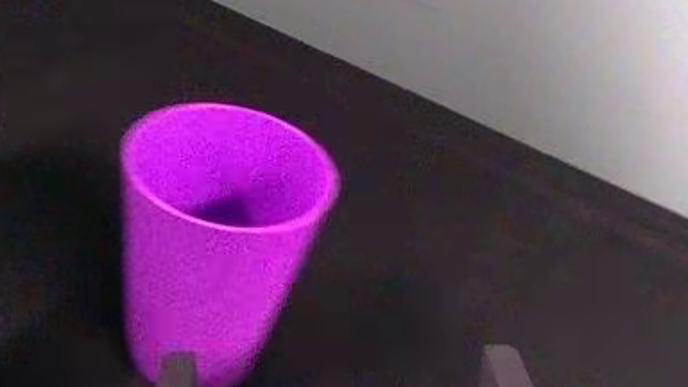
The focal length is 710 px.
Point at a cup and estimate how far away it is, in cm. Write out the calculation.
Location: (230, 192)
Opposite edges: (134, 363), (257, 112)
Size in the image = √((257 - 134)² + (363 - 112)²) = 280 px
True size ≈ 9.5 cm
Distance = focal length × true size / size in the image = 710 × 9.5 / 280 = 24.1 cm
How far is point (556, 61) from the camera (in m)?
0.713
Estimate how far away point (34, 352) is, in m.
0.245
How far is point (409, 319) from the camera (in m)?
0.296
